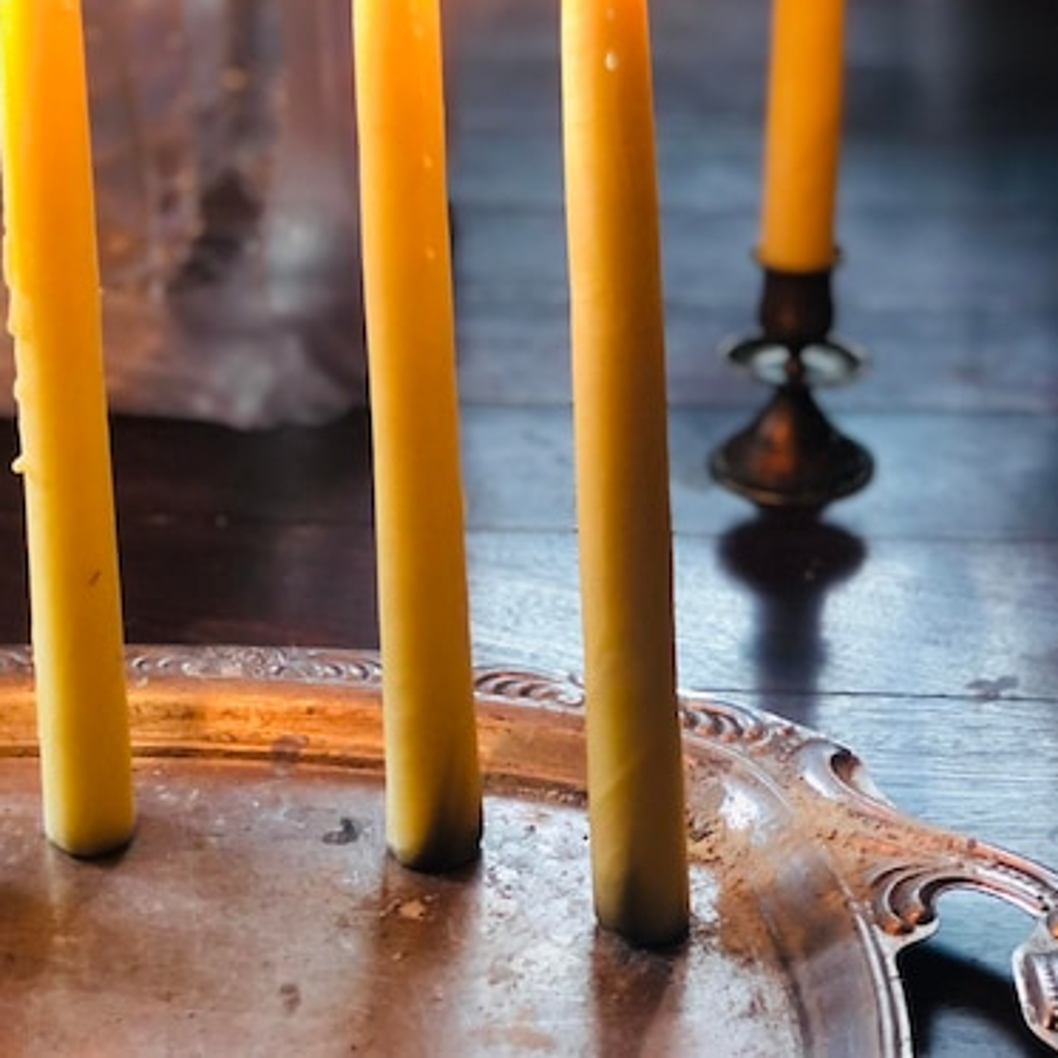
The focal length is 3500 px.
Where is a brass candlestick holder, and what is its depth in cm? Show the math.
Position in the image: (792, 409)
Edge pixels: (789, 506), (798, 273)
Span in the image = sqrt((798 - 789)^2 + (506 - 273)^2) = 233 px
Real span ≈ 5.4 cm
Depth = focal length * real span / span in the image = 3500 * 5.4 / 233 = 81.1 cm
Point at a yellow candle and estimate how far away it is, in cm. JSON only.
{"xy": [60, 355], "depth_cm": 60.7}
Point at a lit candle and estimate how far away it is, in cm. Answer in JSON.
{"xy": [622, 350], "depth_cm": 58.6}
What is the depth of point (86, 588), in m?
0.621
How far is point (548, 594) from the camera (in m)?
0.767
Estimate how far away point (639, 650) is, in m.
0.600
